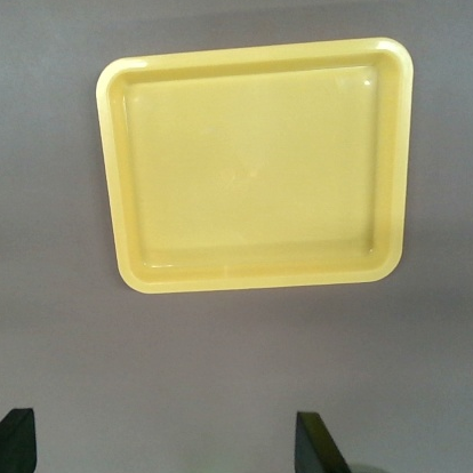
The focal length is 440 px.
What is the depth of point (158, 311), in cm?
57.6
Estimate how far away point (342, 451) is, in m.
0.628
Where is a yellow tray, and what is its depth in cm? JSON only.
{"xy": [256, 161], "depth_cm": 51.5}
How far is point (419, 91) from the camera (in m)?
0.485
